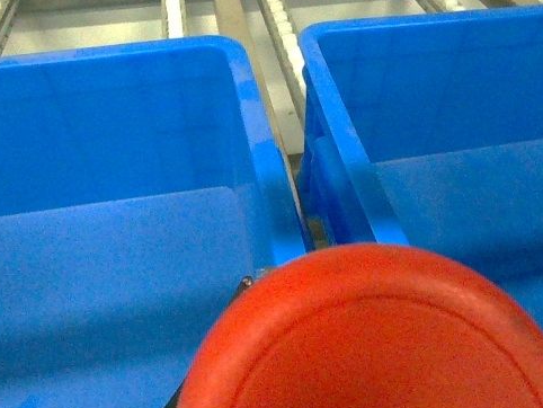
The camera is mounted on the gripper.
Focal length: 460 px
Operator: is the surface at (247, 401) more distant from the lens than the surface at (190, 249)
True or false?
Robot: false
Operator: How far does the camera sit from the surface at (234, 353)? (in meters)
Robot: 0.068 metres
Operator: Camera-to-surface at (278, 26) range? (in meters)
Robot: 0.706 metres
Operator: Find how much deeper the surface at (38, 384) is than the surface at (330, 295) in this image. (in meters)
Robot: 0.269 metres
